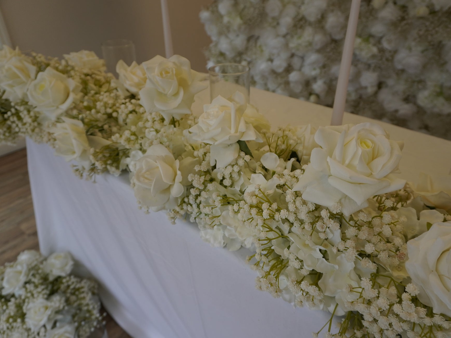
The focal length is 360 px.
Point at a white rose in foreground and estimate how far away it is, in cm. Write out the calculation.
Pixel: (350, 167)
Edges: (295, 190), (401, 143)
Size in pixels = √((401 − 295)² + (190 − 143)²) = 116 px
True size ≈ 12.6 cm
Depth = focal length × true size / size in pixels = 360 × 12.6 / 116 = 39.1 cm
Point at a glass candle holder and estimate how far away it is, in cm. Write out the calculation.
Pixel: (229, 80)
Edges: (209, 80), (249, 80)
Size in pixels = 249 − 209 = 40 px
True size ≈ 7.8 cm
Depth = focal length × true size / size in pixels = 360 × 7.8 / 40 = 70.2 cm
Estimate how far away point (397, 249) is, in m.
0.413
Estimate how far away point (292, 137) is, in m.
0.538
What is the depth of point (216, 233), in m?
0.556
